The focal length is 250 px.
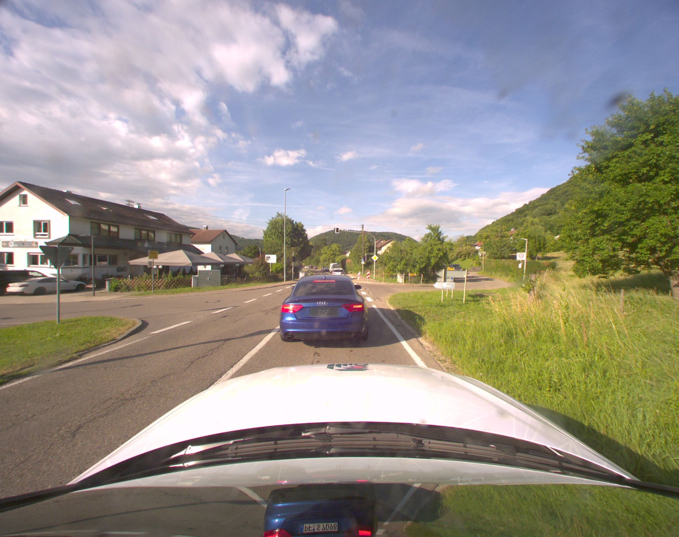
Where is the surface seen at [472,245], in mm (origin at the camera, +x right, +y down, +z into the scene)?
(39615, -6498, 78664)

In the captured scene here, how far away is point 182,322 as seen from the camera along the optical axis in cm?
801

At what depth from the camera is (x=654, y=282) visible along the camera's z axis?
14.0 meters

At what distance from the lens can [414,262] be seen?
90.2ft

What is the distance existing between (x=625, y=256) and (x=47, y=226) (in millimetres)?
46121

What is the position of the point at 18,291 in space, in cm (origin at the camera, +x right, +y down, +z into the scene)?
(-2509, 185, 1955)

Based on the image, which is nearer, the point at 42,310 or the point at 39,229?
the point at 42,310

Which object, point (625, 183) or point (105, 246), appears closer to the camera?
point (625, 183)

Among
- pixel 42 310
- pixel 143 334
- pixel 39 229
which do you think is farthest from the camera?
pixel 39 229

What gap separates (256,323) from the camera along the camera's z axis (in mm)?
7310

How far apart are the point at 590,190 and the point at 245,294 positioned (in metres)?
18.1

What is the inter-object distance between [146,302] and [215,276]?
9.05 metres

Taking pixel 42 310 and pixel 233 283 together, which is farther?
pixel 233 283

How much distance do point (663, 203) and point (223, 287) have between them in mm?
25862

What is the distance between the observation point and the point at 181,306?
1230cm

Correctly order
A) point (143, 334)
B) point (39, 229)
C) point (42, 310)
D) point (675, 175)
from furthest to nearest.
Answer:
point (39, 229) → point (42, 310) → point (675, 175) → point (143, 334)

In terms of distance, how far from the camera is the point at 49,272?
24758 mm

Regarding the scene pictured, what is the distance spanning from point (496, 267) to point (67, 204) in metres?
53.9

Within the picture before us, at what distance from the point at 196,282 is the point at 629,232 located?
27.0 m

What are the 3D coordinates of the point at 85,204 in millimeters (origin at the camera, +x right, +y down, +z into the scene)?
(-28840, -6823, 28252)

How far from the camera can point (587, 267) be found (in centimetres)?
999

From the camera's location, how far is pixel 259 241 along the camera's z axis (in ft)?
246

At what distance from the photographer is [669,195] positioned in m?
8.22
